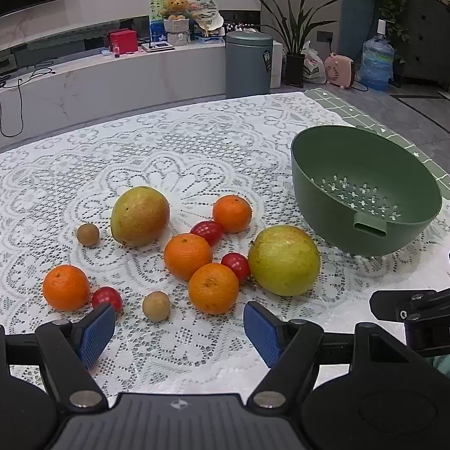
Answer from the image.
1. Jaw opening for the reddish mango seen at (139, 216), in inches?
~2.3 inches
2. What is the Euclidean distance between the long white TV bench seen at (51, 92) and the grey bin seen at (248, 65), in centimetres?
~101.6 centimetres
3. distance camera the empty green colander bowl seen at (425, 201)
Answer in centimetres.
~29.7 centimetres
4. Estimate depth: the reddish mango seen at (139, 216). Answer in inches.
~12.5 inches
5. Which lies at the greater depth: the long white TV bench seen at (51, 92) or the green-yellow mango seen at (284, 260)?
The long white TV bench
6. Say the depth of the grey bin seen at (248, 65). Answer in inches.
~55.6 inches
